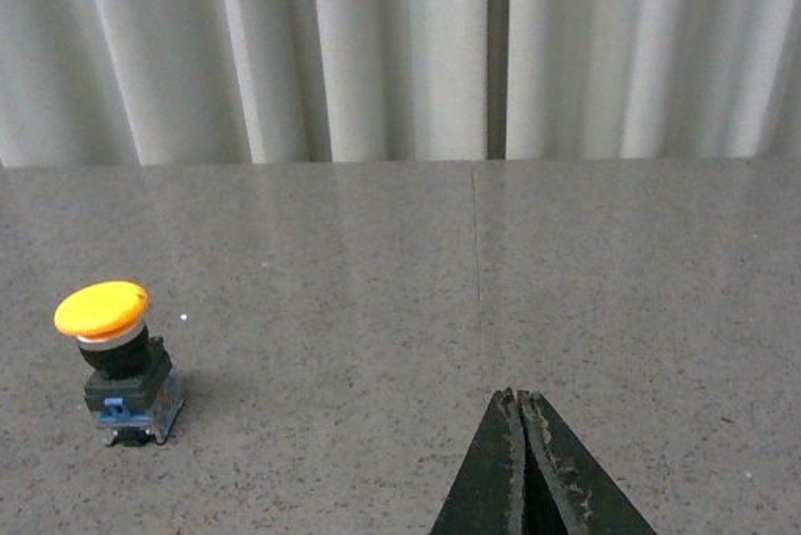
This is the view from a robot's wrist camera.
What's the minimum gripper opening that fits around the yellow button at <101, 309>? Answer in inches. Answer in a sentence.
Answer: The width across the yellow button at <101, 309> works out to 1.5 in.
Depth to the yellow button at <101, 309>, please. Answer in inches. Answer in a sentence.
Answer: The yellow button at <101, 309> sits 10.8 in from the camera.
